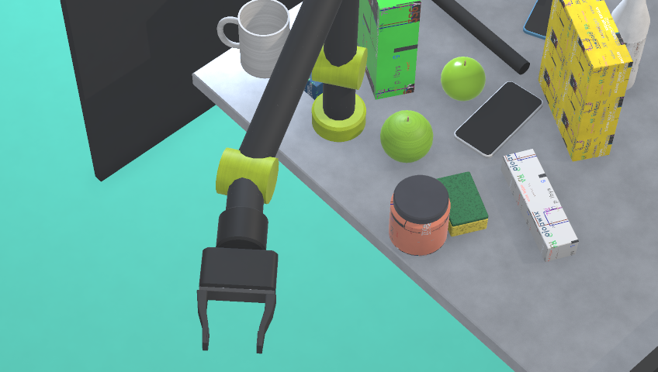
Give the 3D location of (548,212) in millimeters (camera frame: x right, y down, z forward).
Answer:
(322, 39, 2199)

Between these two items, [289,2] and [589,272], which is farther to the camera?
[289,2]

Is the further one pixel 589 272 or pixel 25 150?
pixel 25 150

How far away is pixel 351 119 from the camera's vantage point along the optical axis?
2.30 metres

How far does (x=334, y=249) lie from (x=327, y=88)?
2.506ft

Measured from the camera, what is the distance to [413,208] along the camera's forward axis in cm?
212.9

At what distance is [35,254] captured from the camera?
9.693ft

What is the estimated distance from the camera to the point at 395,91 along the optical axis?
2368mm

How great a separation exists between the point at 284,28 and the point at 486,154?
0.37 meters

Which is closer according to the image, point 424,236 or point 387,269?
point 424,236

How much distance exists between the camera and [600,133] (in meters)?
2.26

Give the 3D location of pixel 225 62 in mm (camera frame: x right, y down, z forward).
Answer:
(-168, -200, 2417)

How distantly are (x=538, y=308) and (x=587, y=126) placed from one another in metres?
0.29

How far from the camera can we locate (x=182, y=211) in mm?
3019

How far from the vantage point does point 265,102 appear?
2.02 meters

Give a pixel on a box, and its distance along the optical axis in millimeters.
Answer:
[539,205], 2206 millimeters

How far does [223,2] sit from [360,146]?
767 millimetres

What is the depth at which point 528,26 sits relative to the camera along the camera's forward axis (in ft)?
8.06
